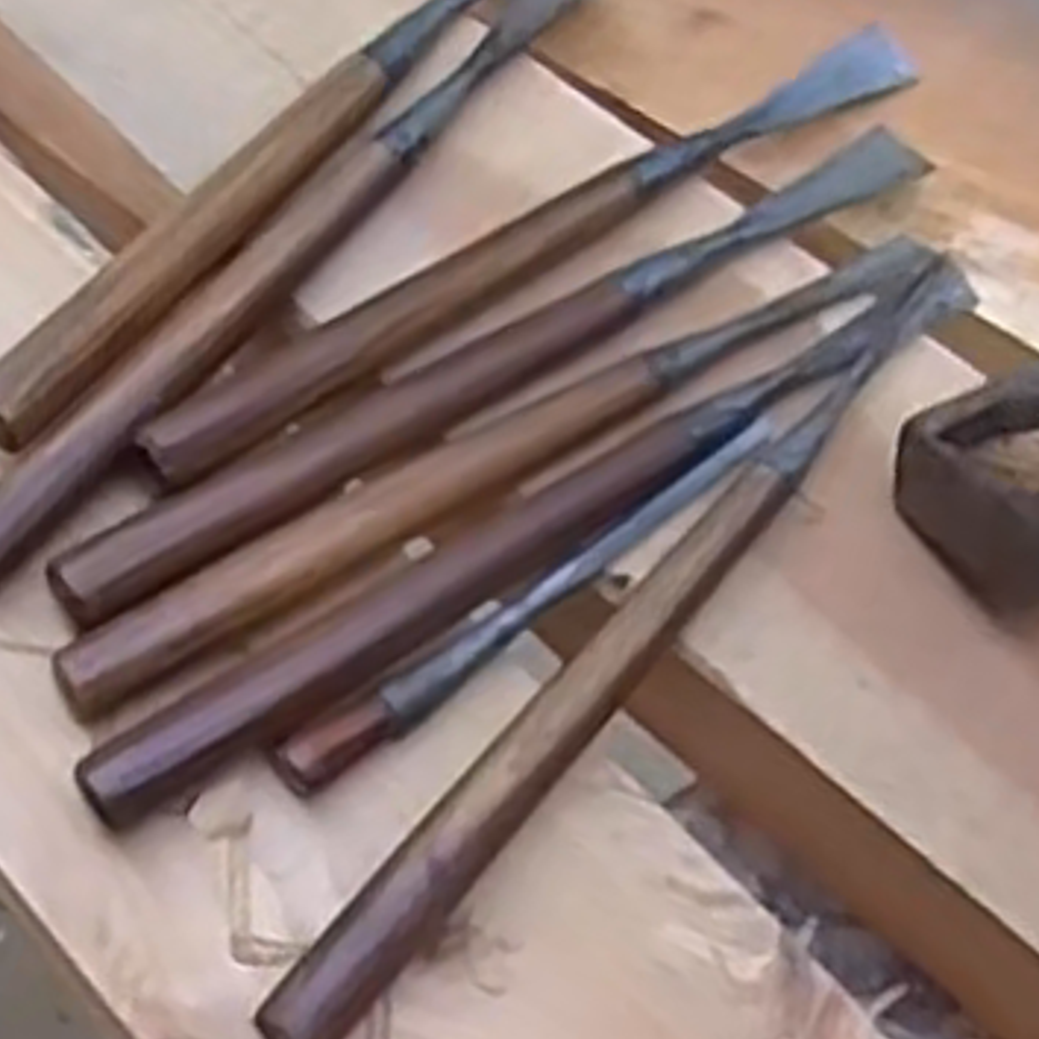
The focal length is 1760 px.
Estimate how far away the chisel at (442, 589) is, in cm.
40.9
